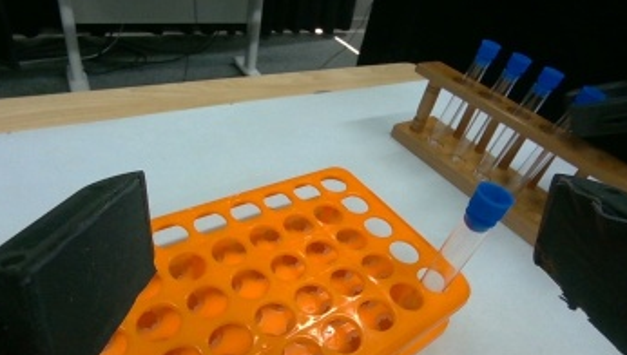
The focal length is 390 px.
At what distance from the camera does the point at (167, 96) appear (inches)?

17.8 inches

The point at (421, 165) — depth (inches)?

15.8 inches

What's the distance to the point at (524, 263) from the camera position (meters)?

0.316 meters

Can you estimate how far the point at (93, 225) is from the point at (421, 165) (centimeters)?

36.8 centimeters

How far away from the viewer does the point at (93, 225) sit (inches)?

2.6 inches

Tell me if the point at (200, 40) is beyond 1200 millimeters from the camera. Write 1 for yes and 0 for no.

1

